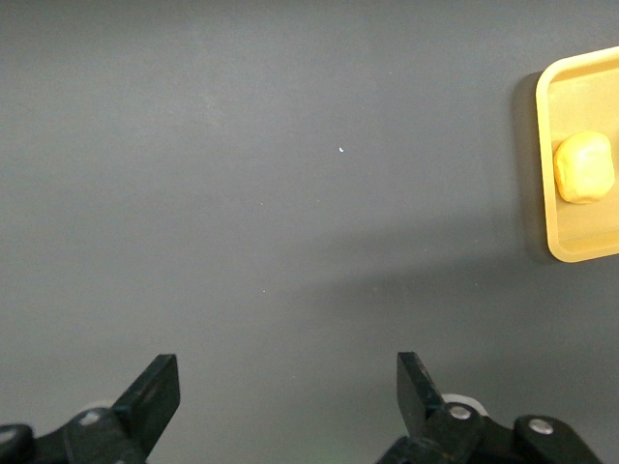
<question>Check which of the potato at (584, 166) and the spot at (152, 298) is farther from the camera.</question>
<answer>spot at (152, 298)</answer>
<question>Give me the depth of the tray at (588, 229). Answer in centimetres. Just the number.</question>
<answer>51.6</answer>
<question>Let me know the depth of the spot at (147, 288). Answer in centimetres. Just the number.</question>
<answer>53.1</answer>
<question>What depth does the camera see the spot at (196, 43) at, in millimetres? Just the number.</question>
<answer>467</answer>
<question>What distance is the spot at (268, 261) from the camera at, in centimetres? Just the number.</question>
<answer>52.5</answer>
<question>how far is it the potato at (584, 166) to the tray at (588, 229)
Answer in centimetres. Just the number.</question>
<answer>10.6</answer>
